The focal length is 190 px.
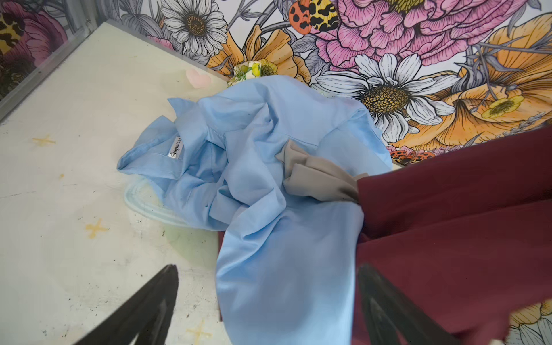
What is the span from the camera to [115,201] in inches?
10.57

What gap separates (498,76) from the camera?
0.389m

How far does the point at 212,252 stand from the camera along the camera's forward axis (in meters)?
0.295

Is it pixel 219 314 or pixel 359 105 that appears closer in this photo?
pixel 219 314

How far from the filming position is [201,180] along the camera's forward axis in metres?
0.278

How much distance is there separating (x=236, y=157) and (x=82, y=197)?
0.208 metres

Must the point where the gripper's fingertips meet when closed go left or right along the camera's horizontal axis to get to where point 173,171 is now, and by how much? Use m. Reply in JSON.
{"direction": "left", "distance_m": 0.138}

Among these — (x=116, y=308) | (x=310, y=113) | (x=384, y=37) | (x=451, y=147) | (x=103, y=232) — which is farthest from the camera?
(x=451, y=147)

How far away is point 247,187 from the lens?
239 millimetres

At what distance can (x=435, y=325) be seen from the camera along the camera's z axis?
6.1 cm

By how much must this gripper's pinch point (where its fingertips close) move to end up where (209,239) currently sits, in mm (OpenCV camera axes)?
(-93, 54, 206)

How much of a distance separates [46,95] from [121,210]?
199mm

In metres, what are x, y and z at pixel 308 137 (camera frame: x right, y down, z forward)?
(0.063, -0.044, 0.315)

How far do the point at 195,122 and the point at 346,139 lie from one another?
0.257 m

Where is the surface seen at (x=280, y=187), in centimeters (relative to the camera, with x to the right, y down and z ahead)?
(1.5, 2.7, 27.5)

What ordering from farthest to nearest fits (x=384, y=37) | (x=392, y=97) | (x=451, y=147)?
(x=451, y=147)
(x=392, y=97)
(x=384, y=37)

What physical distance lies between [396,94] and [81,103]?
61.3 cm

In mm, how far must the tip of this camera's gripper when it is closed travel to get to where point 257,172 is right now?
149

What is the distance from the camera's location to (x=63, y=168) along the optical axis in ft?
0.850

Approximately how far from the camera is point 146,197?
0.937 feet

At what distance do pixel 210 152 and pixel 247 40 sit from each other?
0.256 metres

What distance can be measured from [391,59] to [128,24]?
0.553m

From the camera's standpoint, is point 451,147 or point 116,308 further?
point 451,147

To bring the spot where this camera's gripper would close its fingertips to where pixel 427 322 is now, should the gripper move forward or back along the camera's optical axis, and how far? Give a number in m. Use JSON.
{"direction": "back", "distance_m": 0.032}

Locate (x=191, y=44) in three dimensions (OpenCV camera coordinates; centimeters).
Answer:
(-17.4, -25.2, 42.8)

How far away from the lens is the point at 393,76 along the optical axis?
0.421 metres

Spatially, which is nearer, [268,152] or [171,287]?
[171,287]
